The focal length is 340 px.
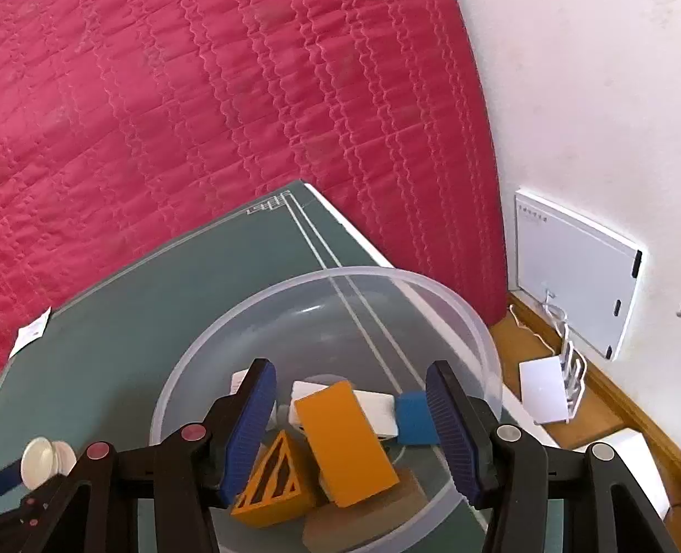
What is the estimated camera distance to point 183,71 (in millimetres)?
516

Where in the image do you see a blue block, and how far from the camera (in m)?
[416, 420], 0.172 m

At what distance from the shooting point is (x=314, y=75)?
596mm

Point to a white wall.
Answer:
[624,68]

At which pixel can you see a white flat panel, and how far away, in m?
(579, 267), 0.667 m

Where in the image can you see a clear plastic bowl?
[457,312]

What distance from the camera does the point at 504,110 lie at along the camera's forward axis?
0.694 metres

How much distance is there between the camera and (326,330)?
0.276 m

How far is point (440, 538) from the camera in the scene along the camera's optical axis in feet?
0.410

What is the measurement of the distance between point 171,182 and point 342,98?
0.384 metres

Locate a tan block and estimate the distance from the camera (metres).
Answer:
(349, 527), 0.122 metres

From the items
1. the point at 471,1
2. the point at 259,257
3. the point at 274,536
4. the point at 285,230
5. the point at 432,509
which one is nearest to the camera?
the point at 432,509

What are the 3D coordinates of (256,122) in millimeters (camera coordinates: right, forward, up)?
(-166, 608, 301)

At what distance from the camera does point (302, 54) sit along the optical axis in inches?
22.46

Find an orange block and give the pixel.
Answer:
(349, 450)

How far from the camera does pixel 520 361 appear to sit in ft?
3.055

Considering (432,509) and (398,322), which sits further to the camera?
(398,322)

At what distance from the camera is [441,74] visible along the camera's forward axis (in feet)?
2.168

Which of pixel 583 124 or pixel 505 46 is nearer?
pixel 583 124

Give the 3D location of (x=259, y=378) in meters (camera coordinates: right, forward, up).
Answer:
(-0.026, 0.102, -0.032)

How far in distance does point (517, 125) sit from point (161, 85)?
0.782 m

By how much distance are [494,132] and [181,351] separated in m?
0.852

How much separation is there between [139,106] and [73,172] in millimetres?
196
